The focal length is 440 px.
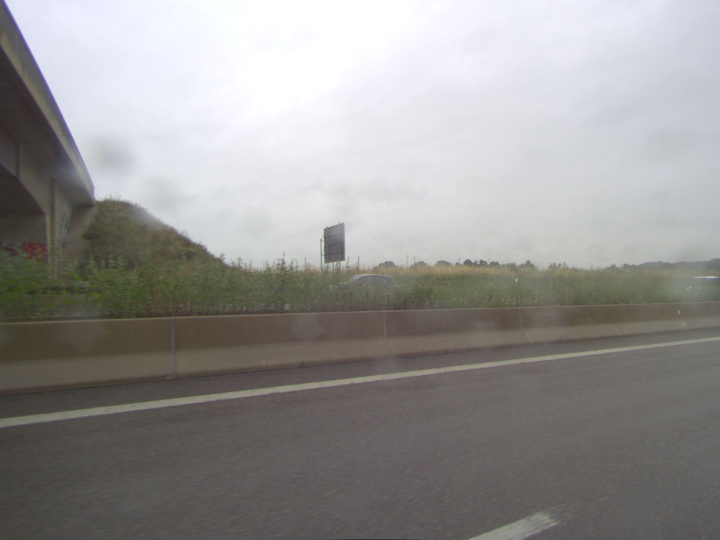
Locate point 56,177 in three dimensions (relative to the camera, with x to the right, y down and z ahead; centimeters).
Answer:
(-1741, -512, 2629)

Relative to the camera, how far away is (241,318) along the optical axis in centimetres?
688

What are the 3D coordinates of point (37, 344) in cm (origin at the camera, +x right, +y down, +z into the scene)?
(-398, 89, 564)

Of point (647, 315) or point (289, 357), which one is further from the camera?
point (647, 315)

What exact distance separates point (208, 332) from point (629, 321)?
1074 centimetres

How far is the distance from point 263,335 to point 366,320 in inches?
71.9

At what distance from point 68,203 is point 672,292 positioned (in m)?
36.3

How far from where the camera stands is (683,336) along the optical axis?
10704mm

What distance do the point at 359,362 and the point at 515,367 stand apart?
8.46 ft

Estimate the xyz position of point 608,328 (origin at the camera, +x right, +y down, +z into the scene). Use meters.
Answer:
(6.31, 1.42, 11.00)

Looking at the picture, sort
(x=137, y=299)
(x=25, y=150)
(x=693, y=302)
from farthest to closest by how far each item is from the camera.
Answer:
1. (x=25, y=150)
2. (x=693, y=302)
3. (x=137, y=299)

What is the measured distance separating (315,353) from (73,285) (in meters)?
3.71

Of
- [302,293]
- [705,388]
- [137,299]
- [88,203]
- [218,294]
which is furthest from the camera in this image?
[88,203]

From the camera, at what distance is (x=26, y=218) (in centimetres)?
2426

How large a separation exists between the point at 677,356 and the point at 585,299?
343 cm

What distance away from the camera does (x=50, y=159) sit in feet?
75.3

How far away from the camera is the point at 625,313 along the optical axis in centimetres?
1158

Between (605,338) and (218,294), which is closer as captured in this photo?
(218,294)

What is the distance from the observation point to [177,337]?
6413 mm

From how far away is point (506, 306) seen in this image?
9.51 metres

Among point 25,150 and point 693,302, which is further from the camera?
point 25,150

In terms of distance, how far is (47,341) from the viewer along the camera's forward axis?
5.72 m

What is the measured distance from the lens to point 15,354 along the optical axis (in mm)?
5538
